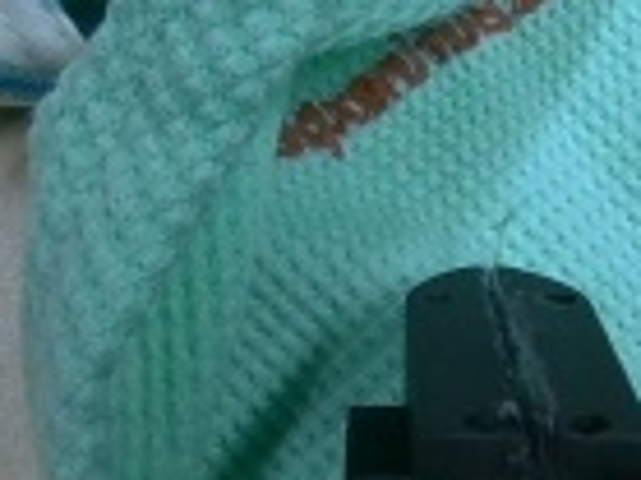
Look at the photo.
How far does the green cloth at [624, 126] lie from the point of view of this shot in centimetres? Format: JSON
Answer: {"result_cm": 12.5}
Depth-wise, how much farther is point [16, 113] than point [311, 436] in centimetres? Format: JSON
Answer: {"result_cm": 3.0}
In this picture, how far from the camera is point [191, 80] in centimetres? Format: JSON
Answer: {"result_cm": 7.8}
